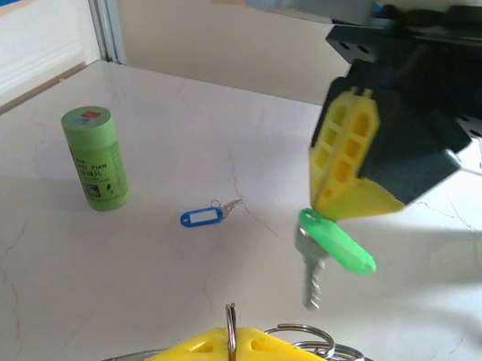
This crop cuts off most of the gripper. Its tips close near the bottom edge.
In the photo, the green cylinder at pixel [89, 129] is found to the left of the gripper.
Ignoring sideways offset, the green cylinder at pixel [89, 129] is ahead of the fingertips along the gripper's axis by 10.7 inches.
